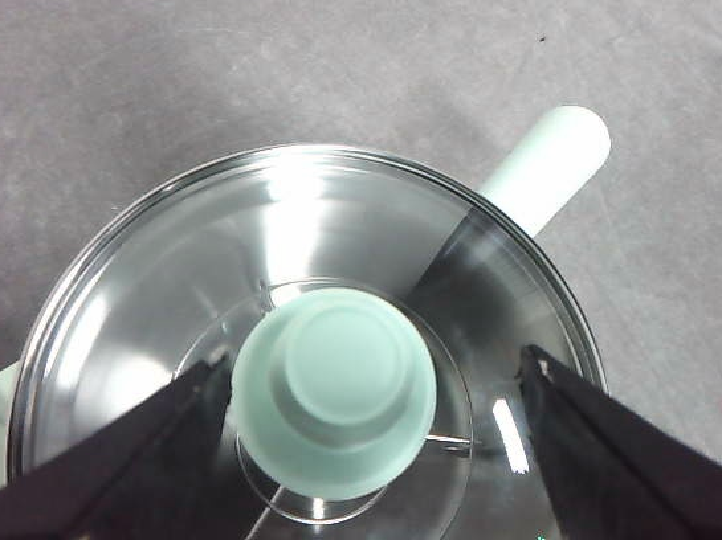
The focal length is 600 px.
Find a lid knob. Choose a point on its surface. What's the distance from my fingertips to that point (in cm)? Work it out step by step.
Where the fingertips would meet: at (380, 367), depth: about 12.3 cm
Lid knob: at (335, 391), depth: about 12.4 cm
Ahead = object depth - fingertip depth = 12.4 - 12.3 = 0.1 cm
Right of the fingertips: about -0.9 cm
Down from the fingertips: about 0.5 cm
Straight-line distance = sqrt(ahead^2 + right^2 + down^2) = sqrt(0.1^2 + (-0.9)^2 + 0.5^2) = 1.0 cm
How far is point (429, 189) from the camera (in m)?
0.19
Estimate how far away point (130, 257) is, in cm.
17.2
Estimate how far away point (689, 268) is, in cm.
36.2
